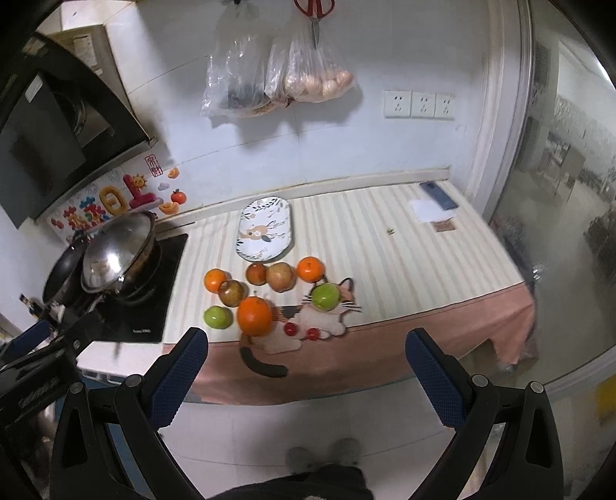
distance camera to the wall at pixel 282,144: 25.0 inches.
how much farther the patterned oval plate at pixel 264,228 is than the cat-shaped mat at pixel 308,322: 8.0 inches.
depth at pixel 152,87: 16.1 inches.
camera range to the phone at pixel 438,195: 27.5 inches.
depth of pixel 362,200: 28.7 inches.
